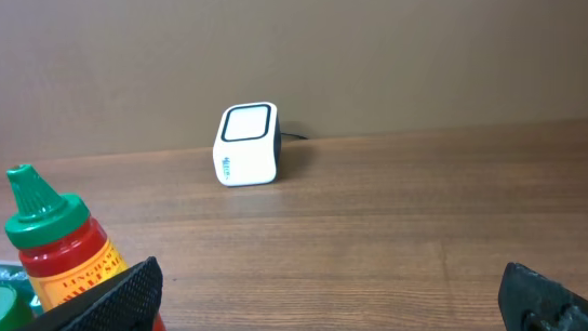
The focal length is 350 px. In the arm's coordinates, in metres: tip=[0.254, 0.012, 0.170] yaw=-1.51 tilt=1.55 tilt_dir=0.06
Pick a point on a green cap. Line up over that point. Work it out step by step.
Green cap: pixel (51, 214)
Where the gripper would land: below the image
Offset right in the image ≈ -0.170 m
Offset up in the image ≈ 0.097 m
Image right, in the arm's axes = (cos(yaw), sin(yaw)) = (cos(-1.51), sin(-1.51)) = (0.061, -0.998)
Image up, in the arm's axes = (-sin(yaw), cos(yaw)) = (0.998, 0.061)
Move = offset right × image right + offset up × image up = -0.170 × (0.061, -0.998) + 0.097 × (0.998, 0.061) = (0.086, 0.176) m
Target = tip + move = (0.254, 0.012) + (0.086, 0.176) = (0.340, 0.188) m
Distance to move = √(0.086² + 0.176²) = 0.196 m
Lined up to begin with (within 0.02 m)? 0.196 ≥ 0.02, so no
